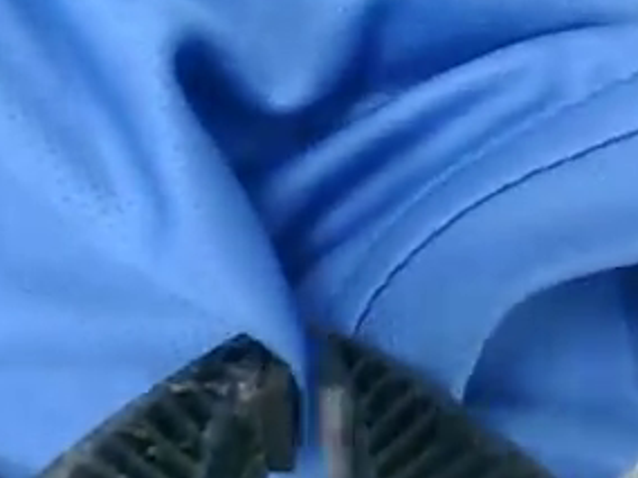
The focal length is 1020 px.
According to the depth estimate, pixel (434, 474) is 105 millimeters from the camera.
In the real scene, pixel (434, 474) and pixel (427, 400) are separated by 15 millimeters, point to point.
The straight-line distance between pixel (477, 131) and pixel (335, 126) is 20 millimeters.
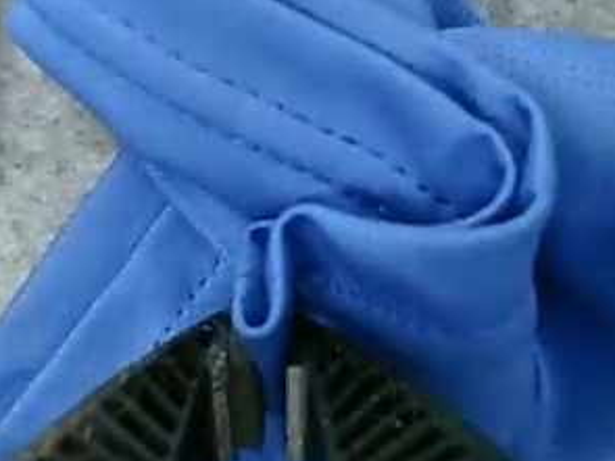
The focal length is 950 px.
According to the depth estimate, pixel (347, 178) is 118 millimeters from the camera.
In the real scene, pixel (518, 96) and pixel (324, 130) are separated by 23 millimeters, point to point.
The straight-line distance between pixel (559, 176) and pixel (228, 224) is 43 millimeters.
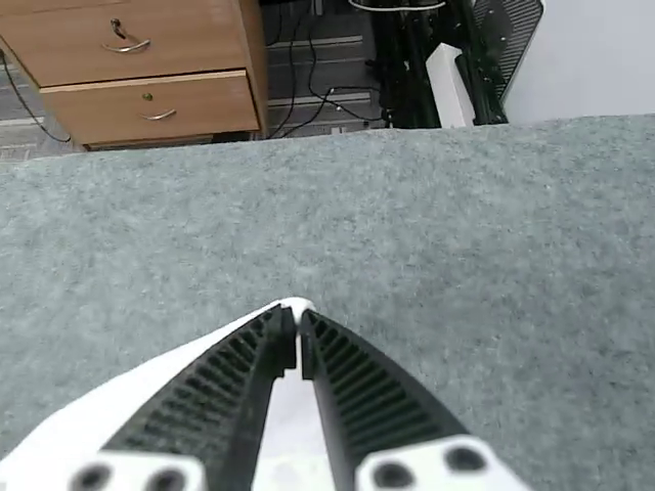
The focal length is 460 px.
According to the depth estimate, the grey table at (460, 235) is 285 millimeters from the camera.
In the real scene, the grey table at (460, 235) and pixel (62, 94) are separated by 1093 millimeters, point to point.
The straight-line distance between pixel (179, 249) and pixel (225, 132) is 996 millimeters.
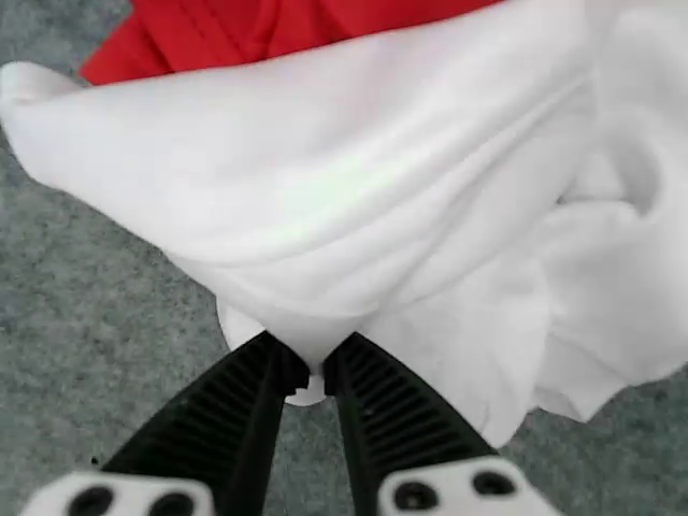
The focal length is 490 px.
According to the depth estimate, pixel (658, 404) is 183 millimeters from the camera.
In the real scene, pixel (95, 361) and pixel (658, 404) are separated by 209 millimeters, point to point.
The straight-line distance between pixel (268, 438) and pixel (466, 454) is 42 millimeters.
